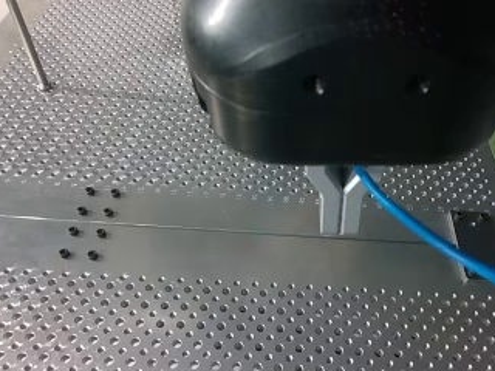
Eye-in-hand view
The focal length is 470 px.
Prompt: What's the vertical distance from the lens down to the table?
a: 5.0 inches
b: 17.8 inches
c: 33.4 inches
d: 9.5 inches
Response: b

